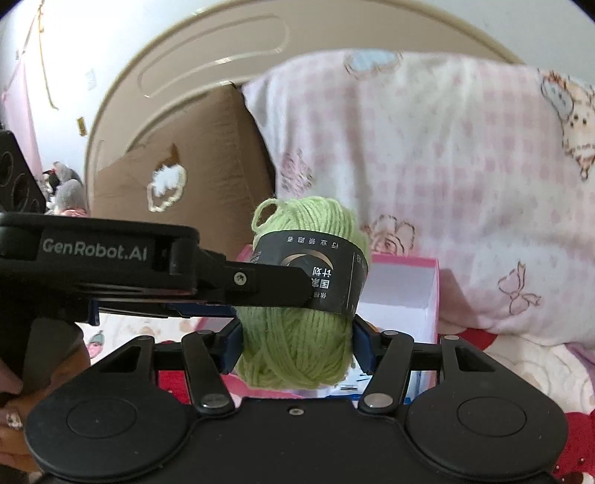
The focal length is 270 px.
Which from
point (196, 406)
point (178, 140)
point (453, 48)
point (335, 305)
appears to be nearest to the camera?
point (196, 406)

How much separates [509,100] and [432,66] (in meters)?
0.106

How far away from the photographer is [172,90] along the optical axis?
1.578 ft

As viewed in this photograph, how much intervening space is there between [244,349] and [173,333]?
0.421m

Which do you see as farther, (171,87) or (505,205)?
(171,87)

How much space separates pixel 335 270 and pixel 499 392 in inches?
3.07

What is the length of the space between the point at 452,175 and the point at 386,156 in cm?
8.8

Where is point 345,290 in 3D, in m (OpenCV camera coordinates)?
(0.020, 0.013, 0.113)

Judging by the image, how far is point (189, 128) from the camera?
0.444 meters

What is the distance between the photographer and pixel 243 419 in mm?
52

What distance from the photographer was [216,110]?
0.416 m

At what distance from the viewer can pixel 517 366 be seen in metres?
0.268

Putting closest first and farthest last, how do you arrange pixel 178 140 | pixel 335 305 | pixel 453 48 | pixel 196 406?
pixel 196 406, pixel 335 305, pixel 453 48, pixel 178 140

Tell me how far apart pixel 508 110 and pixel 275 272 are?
0.335 metres

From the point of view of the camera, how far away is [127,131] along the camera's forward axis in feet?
1.979

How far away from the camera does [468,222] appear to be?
11.90 inches

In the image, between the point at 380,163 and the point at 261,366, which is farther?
the point at 380,163

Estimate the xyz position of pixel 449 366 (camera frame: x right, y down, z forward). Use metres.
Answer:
(0.046, 0.032, 0.069)

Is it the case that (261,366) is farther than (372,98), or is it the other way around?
(372,98)

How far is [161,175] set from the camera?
0.495 meters

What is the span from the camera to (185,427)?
0.046 m

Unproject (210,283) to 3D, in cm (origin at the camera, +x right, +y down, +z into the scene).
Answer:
(-2.5, 0.7, 7.8)

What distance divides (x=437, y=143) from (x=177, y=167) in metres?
0.435
